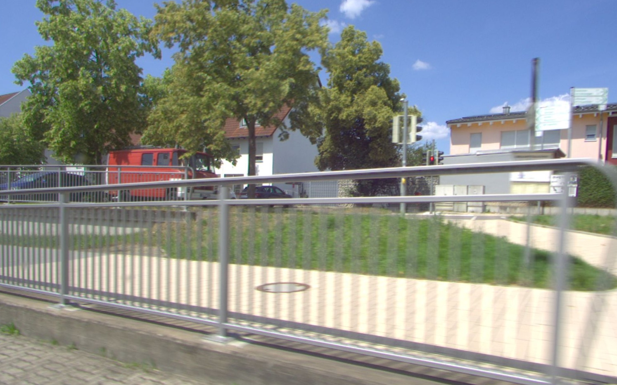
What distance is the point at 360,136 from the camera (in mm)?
22349

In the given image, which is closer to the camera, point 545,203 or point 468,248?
point 545,203

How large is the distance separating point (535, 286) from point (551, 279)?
0.71ft

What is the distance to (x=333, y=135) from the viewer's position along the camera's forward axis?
21847 millimetres

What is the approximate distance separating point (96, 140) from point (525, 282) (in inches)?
735

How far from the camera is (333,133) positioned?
21848 mm

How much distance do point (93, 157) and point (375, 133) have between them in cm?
1309

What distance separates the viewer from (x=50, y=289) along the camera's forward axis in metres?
5.66

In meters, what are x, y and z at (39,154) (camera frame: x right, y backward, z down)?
(-31.98, -50.57, -4.30)

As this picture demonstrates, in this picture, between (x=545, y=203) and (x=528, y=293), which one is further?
(x=528, y=293)

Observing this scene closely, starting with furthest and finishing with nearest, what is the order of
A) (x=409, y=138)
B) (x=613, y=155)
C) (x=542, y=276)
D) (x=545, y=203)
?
(x=613, y=155) → (x=409, y=138) → (x=542, y=276) → (x=545, y=203)

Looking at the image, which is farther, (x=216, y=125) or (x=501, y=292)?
(x=216, y=125)

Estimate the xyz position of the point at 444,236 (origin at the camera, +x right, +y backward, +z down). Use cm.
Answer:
(258, -750, 80)

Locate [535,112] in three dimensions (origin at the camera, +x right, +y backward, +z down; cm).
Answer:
(316, -554, -108)

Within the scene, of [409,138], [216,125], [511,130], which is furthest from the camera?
[511,130]

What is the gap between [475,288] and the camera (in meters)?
5.35

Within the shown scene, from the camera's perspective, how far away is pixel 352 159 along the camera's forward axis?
22.2 m

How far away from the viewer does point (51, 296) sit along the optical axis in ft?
15.7

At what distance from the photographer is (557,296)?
4817 mm

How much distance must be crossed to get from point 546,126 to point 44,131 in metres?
20.8

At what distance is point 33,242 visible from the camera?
5.00 m

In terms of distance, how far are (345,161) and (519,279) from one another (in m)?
19.1

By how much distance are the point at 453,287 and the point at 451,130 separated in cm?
2826
